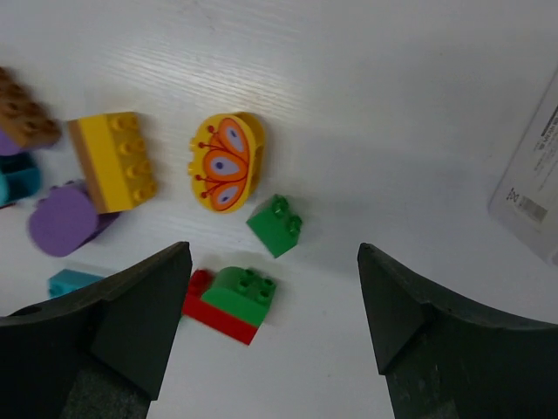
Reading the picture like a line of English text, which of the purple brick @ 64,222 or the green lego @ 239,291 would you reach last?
The green lego
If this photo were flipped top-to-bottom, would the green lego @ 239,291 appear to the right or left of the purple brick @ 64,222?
Right
